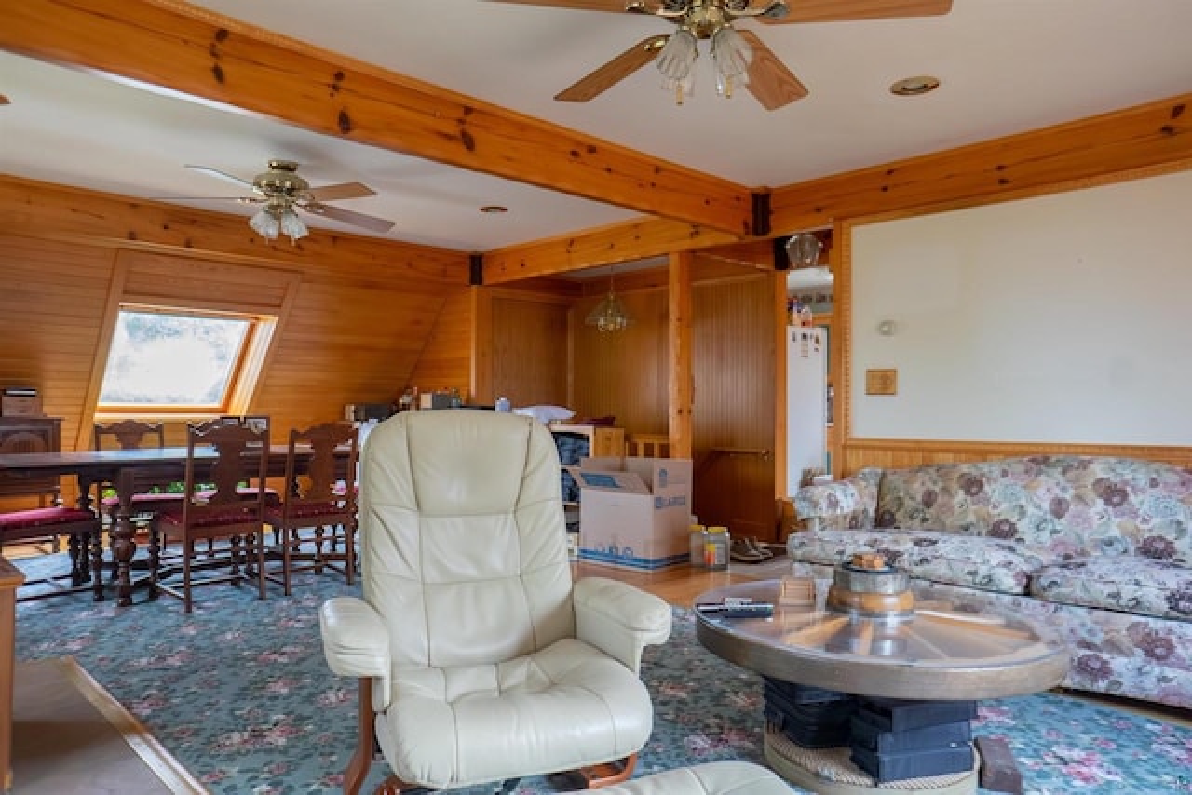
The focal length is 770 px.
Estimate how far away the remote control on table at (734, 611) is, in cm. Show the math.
Endpoints: (697, 611), (774, 609)
True size ≈ 23.4 cm
Apparent size = √((774 - 697)² + (611 - 609)²) = 77 px
Depth = focal length · true size / apparent size = 770 · 23.4 / 77 = 234.0 cm
